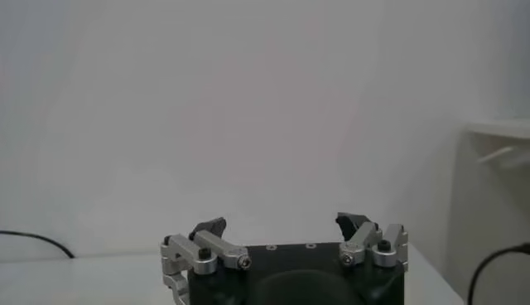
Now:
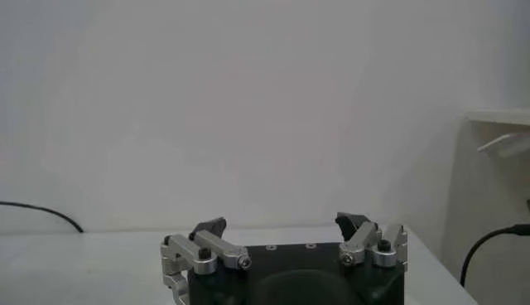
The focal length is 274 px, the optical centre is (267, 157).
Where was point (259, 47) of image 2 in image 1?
[251, 64]
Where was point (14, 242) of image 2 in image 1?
[0, 271]
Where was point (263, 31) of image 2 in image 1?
[255, 47]
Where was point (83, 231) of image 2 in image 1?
[73, 257]
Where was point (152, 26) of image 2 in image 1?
[141, 45]
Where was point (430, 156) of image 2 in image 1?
[430, 169]
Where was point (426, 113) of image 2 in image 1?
[424, 126]
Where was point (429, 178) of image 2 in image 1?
[430, 192]
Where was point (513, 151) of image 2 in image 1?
[515, 164]
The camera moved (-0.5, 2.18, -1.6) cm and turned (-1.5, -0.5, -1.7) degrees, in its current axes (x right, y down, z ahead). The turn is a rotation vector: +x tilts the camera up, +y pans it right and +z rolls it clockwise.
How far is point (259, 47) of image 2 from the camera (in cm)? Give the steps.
Same point in image 1: (251, 64)
Lens distortion: small
Without the rotation = (251, 64) rotated by (1.5, 0.5, 1.7) degrees = (256, 56)
Parallax in y = 56 − 47 = 9 px, too small to triangulate
Depth ≈ 51.6 cm
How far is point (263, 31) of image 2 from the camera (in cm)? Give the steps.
Same point in image 1: (255, 47)
Lens distortion: small
Without the rotation = (255, 47) rotated by (1.5, 0.5, 1.7) degrees = (261, 38)
Parallax in y = 38 − 31 = 7 px, too small to triangulate
Depth ≈ 50.8 cm
